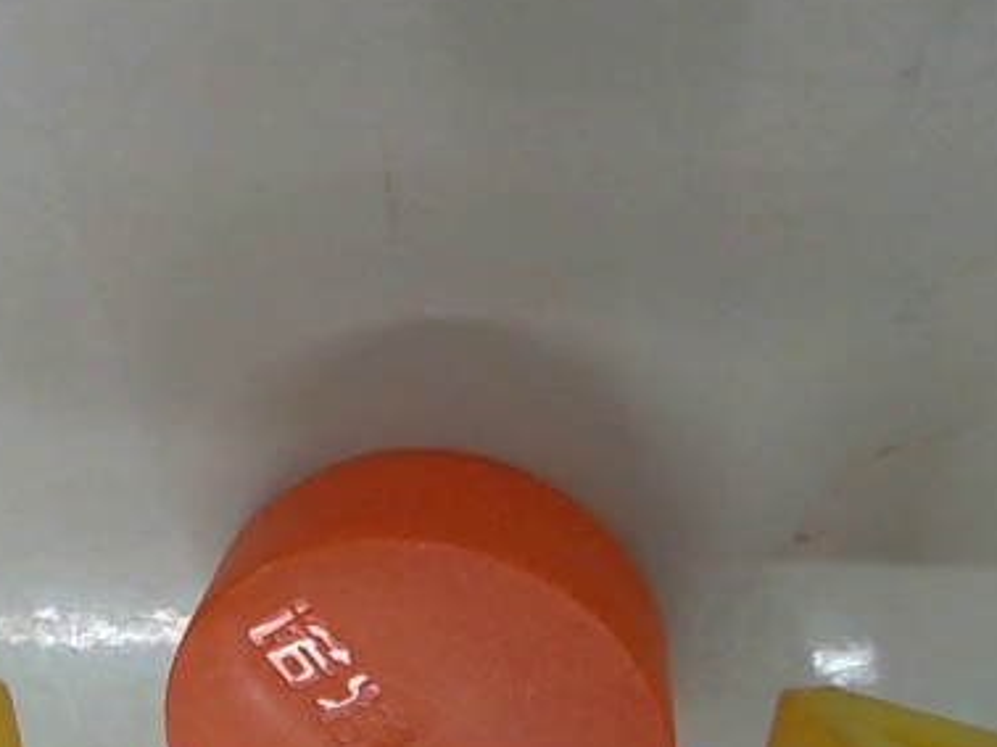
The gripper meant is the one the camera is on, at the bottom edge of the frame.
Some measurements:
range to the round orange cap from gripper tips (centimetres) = 0.6
